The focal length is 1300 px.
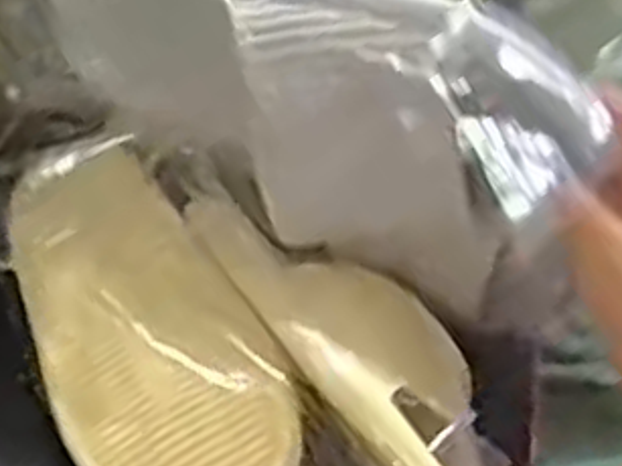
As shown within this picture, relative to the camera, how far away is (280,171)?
1.866 feet

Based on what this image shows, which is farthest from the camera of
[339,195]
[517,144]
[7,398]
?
[7,398]

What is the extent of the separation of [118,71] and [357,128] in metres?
0.168

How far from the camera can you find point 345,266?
60.9cm

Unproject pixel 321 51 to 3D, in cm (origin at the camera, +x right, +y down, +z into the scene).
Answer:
(0.4, -7.4, 52.9)

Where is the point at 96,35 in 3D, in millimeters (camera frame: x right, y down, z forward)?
(-105, -97, 644)

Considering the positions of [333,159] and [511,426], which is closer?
[333,159]

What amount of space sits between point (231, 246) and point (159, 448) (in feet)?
0.356

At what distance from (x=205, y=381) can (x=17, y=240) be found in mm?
153

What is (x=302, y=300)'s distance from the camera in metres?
0.603

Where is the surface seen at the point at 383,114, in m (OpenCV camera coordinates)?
(0.030, -0.048, 0.525)

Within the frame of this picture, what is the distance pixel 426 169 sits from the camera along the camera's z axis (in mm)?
539

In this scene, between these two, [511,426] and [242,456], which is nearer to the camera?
[242,456]

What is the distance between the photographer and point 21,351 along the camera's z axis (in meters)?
0.662

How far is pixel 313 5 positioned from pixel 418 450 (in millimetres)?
189

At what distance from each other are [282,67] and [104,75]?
5.91 inches

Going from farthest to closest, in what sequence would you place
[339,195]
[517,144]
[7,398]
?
1. [7,398]
2. [339,195]
3. [517,144]

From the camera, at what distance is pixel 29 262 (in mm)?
679

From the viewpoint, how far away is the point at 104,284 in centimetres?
65.2

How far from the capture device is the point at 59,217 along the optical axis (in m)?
0.691

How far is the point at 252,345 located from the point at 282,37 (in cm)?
14.8

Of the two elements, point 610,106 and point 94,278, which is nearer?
point 610,106

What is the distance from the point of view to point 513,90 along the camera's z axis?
0.519 metres
